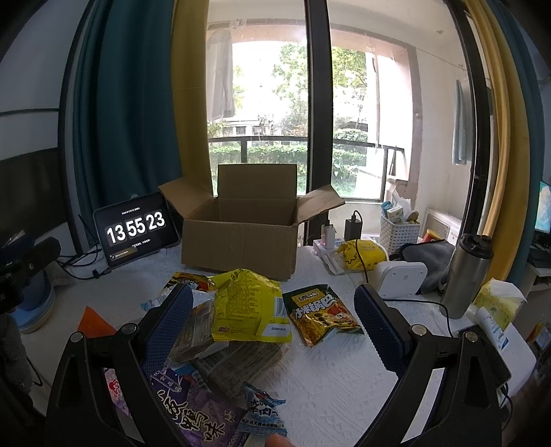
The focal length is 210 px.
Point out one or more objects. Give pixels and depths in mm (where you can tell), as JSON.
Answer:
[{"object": "steel flask", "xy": [468, 275]}, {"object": "white basket", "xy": [399, 234], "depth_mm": 493}, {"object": "open cardboard box", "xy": [241, 241], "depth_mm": 455}, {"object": "yellow packet", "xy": [248, 303], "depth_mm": 241}, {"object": "dark gold packet", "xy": [320, 316], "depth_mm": 337}, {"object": "tablet clock", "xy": [138, 230], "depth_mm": 534}]

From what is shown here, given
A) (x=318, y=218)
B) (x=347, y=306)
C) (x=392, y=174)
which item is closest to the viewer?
(x=347, y=306)

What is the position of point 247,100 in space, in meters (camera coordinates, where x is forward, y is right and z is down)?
(1.796, -0.248, -1.203)

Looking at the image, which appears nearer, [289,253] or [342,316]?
[342,316]

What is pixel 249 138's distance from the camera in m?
1.94

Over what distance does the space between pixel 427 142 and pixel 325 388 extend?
2377 mm

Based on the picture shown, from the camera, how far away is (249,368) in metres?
0.23

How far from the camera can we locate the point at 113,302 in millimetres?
346

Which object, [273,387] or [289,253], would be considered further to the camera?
[289,253]

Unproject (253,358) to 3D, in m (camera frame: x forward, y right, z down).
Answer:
(0.241, -0.026, 0.177)

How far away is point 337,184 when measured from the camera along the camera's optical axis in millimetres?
2188

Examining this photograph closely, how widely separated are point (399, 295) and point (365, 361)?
17.9cm

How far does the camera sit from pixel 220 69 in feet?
3.50

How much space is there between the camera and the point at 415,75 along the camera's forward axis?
55.67 inches

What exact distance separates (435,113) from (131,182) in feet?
8.31

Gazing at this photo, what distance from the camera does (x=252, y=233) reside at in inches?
17.91

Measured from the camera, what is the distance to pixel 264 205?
26.99 inches

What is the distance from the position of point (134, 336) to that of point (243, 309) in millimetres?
184
